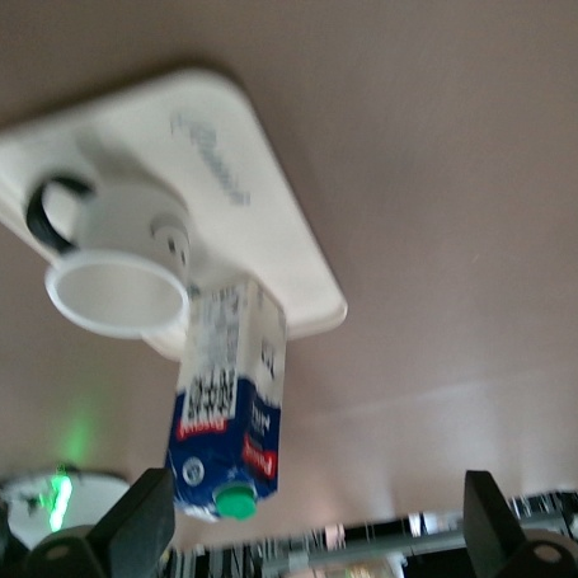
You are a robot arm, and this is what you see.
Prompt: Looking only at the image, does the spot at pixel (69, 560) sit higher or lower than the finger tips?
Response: Lower.

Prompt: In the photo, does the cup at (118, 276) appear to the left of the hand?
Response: Yep

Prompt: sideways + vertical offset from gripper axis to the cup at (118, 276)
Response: Left by 17 cm, up by 7 cm.

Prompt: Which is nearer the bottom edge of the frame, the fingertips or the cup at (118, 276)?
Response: The fingertips.

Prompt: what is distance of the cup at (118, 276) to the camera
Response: Around 37 cm.

